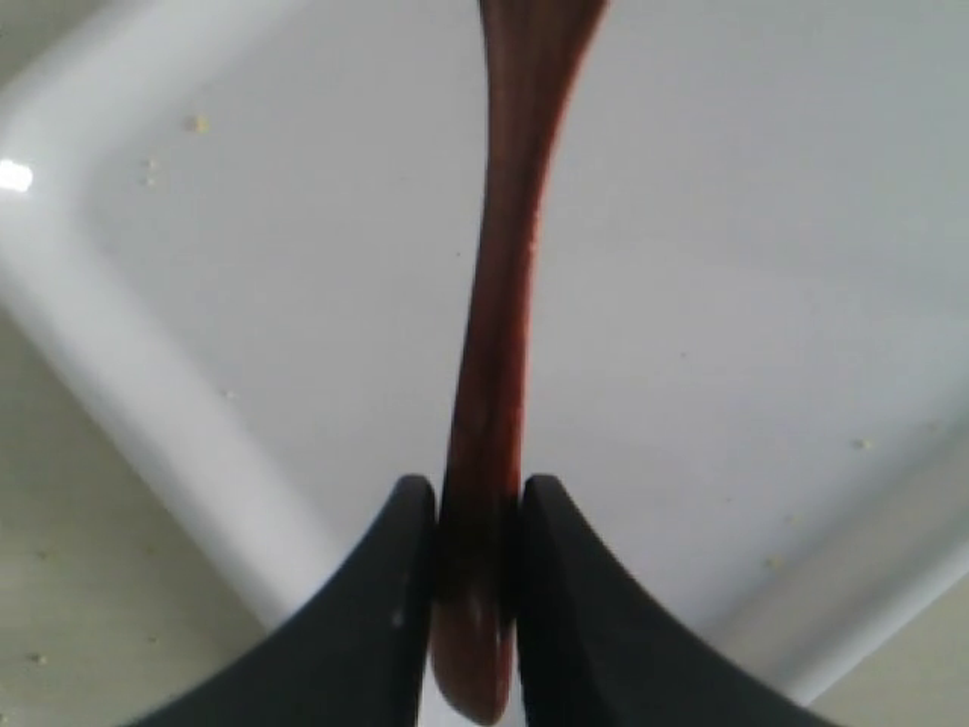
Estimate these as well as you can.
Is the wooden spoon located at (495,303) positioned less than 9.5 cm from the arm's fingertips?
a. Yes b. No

a.

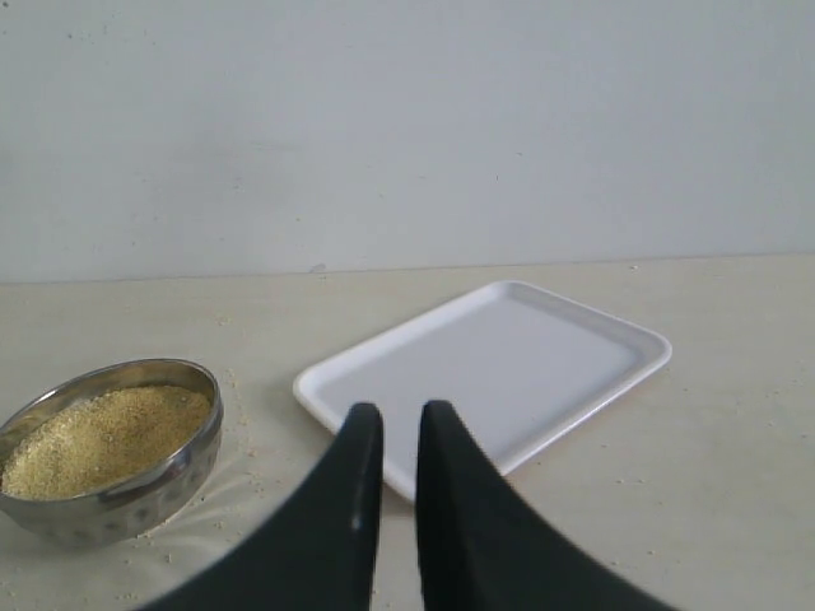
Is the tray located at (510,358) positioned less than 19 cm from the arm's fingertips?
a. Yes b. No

b.

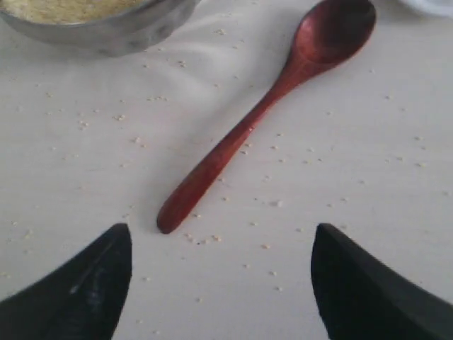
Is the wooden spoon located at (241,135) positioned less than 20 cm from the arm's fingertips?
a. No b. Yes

b.

